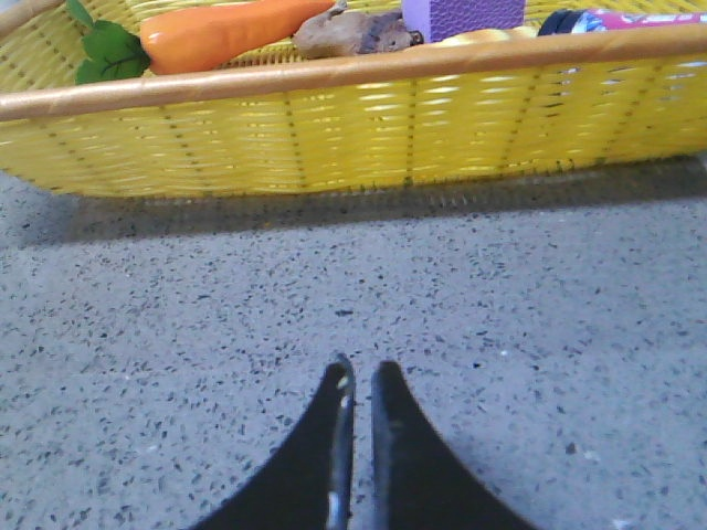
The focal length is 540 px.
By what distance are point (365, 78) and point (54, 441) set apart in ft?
0.483

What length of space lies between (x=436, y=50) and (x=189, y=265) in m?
0.125

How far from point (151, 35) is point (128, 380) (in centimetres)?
25.6

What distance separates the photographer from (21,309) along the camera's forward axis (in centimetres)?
20.5

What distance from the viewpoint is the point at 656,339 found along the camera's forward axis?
17.0 centimetres

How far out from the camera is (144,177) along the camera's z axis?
234 millimetres

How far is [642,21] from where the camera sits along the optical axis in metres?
0.246

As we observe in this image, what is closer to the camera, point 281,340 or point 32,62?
point 281,340

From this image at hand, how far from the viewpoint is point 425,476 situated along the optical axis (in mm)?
73

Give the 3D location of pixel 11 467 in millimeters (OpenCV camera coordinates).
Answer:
(-97, 60, 152)

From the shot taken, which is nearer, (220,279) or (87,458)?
(87,458)

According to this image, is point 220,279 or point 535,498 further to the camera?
point 220,279

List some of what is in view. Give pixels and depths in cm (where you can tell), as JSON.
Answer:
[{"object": "purple box", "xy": [462, 13]}, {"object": "yellow basket", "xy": [331, 122], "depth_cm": 20.3}]

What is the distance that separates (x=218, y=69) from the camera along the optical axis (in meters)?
0.383

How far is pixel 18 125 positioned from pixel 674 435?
233mm

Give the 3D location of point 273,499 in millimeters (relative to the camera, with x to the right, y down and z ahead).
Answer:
(-11, 31, 69)

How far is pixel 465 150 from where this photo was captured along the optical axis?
22.2 centimetres

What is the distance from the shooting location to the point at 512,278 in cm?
19.7
